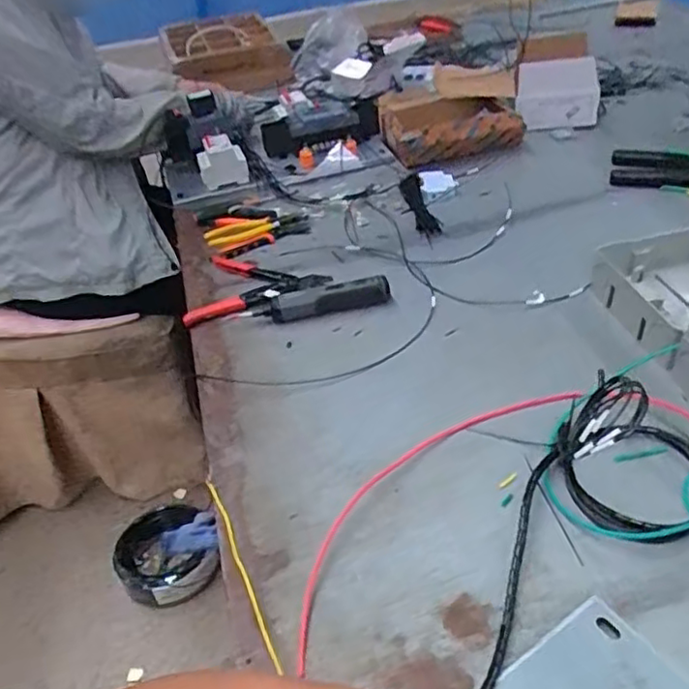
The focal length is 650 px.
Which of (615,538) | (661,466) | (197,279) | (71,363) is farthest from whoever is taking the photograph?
(71,363)

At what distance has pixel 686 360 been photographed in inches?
26.35

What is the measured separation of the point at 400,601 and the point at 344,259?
0.52 metres

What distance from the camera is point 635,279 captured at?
756mm

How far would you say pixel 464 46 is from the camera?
5.558 feet

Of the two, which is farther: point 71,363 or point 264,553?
point 71,363

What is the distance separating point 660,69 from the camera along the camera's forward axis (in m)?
1.40

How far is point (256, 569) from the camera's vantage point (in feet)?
1.86

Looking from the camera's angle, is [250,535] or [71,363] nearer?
[250,535]

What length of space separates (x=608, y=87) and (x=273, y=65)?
78.2 centimetres

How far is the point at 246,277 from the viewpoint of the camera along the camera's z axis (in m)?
0.91

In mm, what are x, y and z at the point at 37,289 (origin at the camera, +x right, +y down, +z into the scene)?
(-514, -91, 1080)

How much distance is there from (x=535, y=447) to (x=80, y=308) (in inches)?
32.29

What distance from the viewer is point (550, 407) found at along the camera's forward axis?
2.209 feet

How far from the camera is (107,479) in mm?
1367

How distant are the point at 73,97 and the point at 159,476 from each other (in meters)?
0.76

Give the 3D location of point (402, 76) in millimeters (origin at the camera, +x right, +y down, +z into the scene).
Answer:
(129, -599, 1446)

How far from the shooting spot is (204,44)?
60.25 inches

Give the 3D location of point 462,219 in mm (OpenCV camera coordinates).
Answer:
(180, -192, 991)

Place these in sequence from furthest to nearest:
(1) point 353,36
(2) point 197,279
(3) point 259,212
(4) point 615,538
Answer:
(1) point 353,36 > (3) point 259,212 > (2) point 197,279 > (4) point 615,538

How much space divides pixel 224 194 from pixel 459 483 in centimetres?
70.2

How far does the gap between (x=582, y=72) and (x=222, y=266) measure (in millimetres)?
778

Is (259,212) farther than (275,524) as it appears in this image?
Yes
